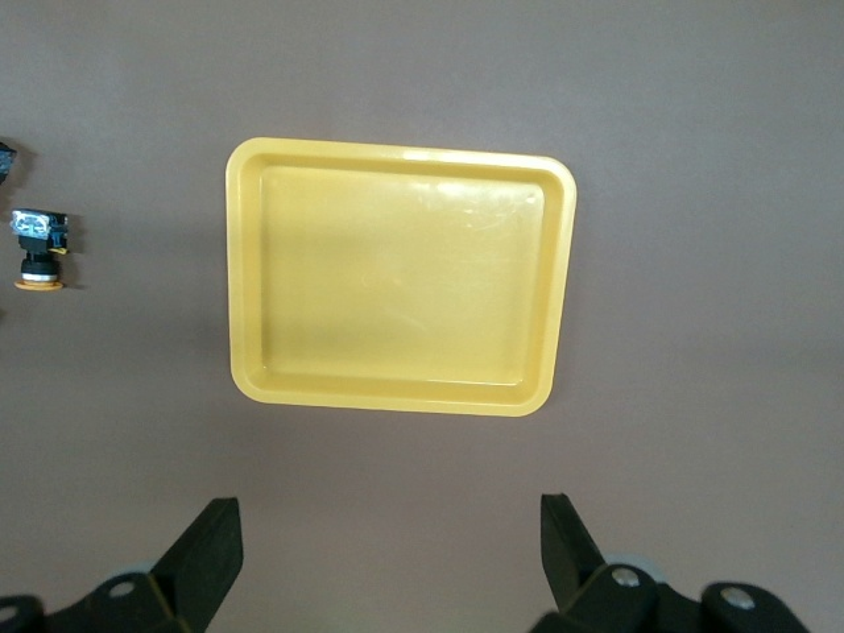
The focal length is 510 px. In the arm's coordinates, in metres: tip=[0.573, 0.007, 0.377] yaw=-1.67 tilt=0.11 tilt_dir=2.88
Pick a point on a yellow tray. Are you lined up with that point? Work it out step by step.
Yellow tray: pixel (397, 273)
Spot straight below the gripper: (417, 293)
Offset right in the image ≈ -0.020 m
Offset up in the image ≈ 0.021 m
Image right, in the arm's axes = (cos(yaw), sin(yaw)) = (cos(-1.67), sin(-1.67)) = (-0.099, -0.995)
Image up, in the arm's axes = (-sin(yaw), cos(yaw)) = (0.995, -0.099)
Move = offset right * image right + offset up * image up = -0.020 * (-0.099, -0.995) + 0.021 * (0.995, -0.099) = (0.023, 0.018) m
New position = tip + move = (0.573, 0.007) + (0.023, 0.018) = (0.596, 0.025) m
Length of the move = sqrt(0.023^2 + 0.018^2) = 0.029 m
Lined up (within 0.02 m)? 0.029 >= 0.02, so no
